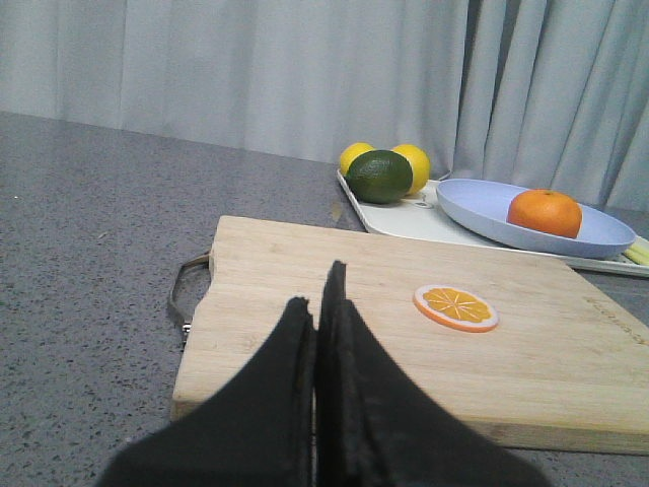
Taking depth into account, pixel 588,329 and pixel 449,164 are 0.48 meters apart.
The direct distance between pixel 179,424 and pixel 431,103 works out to 0.76 meters.
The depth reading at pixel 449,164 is 0.81 meters.
